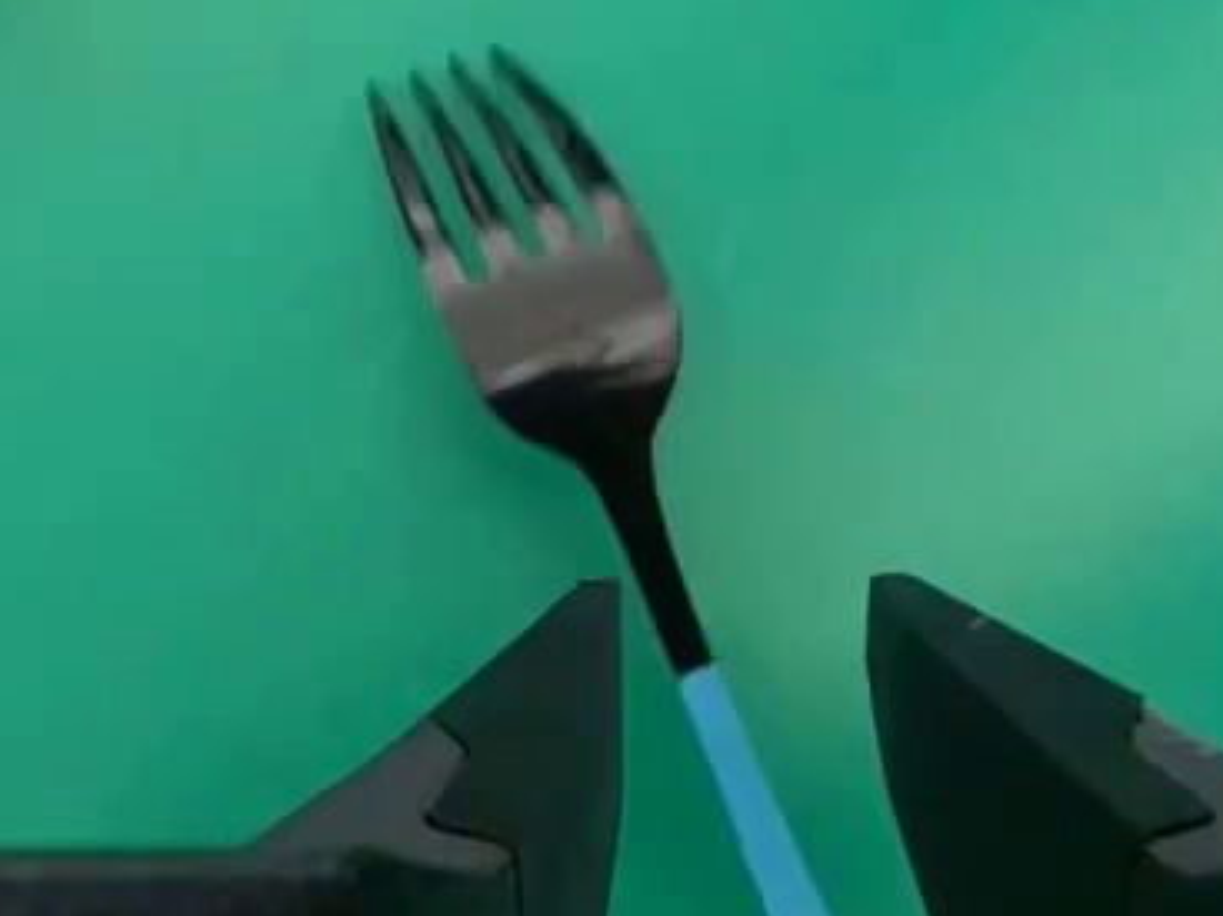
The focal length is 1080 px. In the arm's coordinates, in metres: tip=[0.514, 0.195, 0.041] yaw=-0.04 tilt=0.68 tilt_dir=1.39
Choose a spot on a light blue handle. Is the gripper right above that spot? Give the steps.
Light blue handle: at (754, 817)
Where the gripper would land: (698, 645)
Gap right in the picture ≈ 0.008 m
Gap up in the picture ≈ -0.021 m
Picture right, in the arm's axes = (cos(yaw), sin(yaw)) = (cos(-0.04), sin(-0.04)) = (0.999, -0.040)
Picture up, in the arm's axes = (-sin(yaw), cos(yaw)) = (0.040, 0.999)
Move = gap right * picture right + gap up * picture up = 0.008 * (0.999, -0.040) + (-0.021) * (0.040, 0.999) = (0.007, -0.021) m
Goal = tip + move = (0.514, 0.195) + (0.007, -0.021) = (0.521, 0.174) m
Distance to move = sqrt(0.007^2 + (-0.021)^2) = 0.022 m
Lined up (within 0.02 m)? 0.022 >= 0.02, so no
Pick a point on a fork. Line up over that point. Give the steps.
Fork: at (551, 298)
Where the gripper would land: (698, 645)
Gap right in the picture ≈ -0.019 m
Gap up in the picture ≈ 0.040 m
Picture right, in the arm's axes = (cos(yaw), sin(yaw)) = (cos(-0.04), sin(-0.04)) = (0.999, -0.040)
Picture up, in the arm's axes = (-sin(yaw), cos(yaw)) = (0.040, 0.999)
Move = gap right * picture right + gap up * picture up = -0.019 * (0.999, -0.040) + 0.040 * (0.040, 0.999) = (-0.017, 0.041) m
Goal = tip + move = (0.514, 0.195) + (-0.017, 0.041) = (0.497, 0.236) m
Distance to move = sqrt((-0.017)^2 + 0.041^2) = 0.044 m
Lined up before the move (within 0.02 m)? 0.044 >= 0.02, so no
